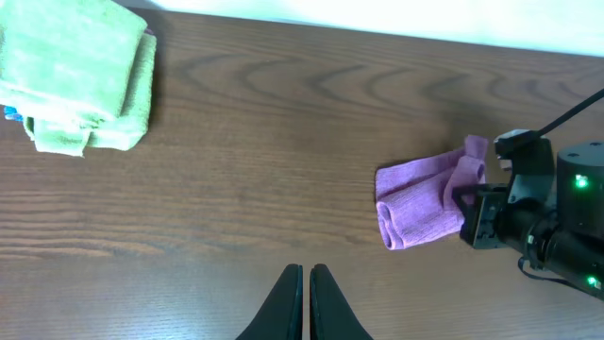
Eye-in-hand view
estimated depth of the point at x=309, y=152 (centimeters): 45.6
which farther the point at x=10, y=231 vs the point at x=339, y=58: point at x=339, y=58
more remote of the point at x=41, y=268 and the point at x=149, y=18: point at x=149, y=18
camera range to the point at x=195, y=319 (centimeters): 37.7
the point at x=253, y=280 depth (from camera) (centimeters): 40.0
